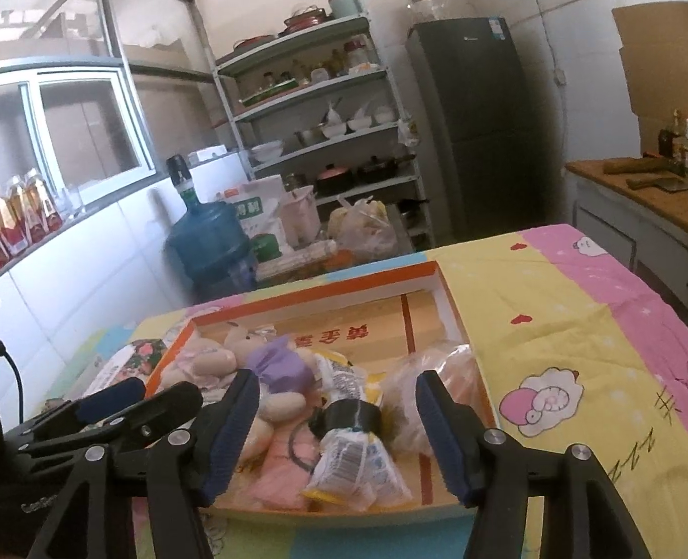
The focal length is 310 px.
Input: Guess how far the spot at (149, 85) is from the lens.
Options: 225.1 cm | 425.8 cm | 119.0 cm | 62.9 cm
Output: 119.0 cm
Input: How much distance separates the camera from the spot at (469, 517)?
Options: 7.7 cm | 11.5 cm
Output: 11.5 cm
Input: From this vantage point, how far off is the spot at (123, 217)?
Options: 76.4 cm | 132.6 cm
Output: 76.4 cm
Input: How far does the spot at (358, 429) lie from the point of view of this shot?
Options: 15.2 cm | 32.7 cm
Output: 15.2 cm
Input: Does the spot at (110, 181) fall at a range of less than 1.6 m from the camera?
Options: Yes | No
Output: Yes
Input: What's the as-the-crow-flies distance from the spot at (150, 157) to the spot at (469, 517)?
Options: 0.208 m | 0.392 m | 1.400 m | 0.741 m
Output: 1.400 m
